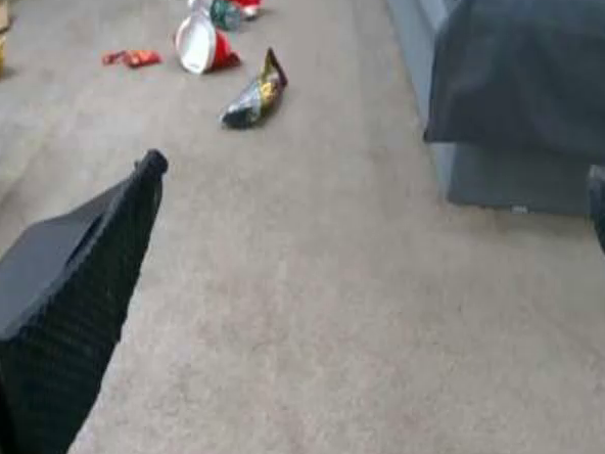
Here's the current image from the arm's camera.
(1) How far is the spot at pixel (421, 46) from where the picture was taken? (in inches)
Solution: Estimated at 35.3 inches.
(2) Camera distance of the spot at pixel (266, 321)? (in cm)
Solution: It's roughly 59.1 centimeters from the lens.
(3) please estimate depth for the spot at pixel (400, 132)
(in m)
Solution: That's 0.944 meters.
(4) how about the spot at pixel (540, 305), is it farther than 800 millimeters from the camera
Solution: No.
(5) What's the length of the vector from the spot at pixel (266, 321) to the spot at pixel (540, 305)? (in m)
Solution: 0.338 meters
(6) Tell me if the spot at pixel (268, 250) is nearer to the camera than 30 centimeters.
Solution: No.
